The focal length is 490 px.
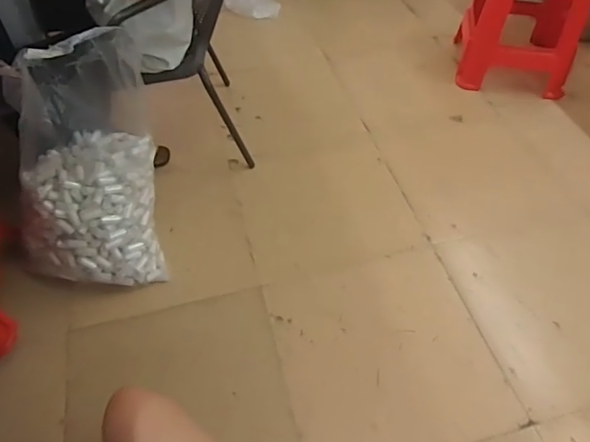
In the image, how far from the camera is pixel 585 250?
132.2 centimetres

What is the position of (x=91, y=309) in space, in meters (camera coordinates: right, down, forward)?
(-0.505, 0.216, 1.205)

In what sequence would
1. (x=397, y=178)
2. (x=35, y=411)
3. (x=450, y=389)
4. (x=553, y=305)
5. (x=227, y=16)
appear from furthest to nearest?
(x=227, y=16)
(x=397, y=178)
(x=553, y=305)
(x=450, y=389)
(x=35, y=411)

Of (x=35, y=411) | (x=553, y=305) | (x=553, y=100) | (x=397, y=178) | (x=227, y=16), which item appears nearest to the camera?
(x=35, y=411)

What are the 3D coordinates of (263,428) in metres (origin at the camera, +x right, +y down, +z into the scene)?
(-0.069, 0.442, 1.070)

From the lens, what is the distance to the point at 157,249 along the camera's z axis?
1.311m

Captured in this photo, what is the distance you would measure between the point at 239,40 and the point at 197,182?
0.902 m

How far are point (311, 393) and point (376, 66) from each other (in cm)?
138.9

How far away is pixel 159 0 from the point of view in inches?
43.47

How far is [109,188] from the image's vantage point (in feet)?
3.818

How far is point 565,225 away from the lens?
1386 millimetres

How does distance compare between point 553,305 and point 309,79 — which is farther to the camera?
point 309,79

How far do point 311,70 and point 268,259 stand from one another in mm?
968

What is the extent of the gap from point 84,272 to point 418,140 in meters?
1.152

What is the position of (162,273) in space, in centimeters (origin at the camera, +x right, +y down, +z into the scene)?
(-35.9, 14.1, 131.5)

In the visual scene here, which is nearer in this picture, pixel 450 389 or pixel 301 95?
pixel 450 389

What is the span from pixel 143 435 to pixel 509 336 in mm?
962

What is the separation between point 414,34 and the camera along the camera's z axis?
2.131 meters

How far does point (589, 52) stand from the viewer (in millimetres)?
2073

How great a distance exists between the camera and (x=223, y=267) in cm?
135.0

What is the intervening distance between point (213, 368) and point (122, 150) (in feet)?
2.029

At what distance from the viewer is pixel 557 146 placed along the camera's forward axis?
1.617 m

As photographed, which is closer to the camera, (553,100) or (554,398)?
(554,398)
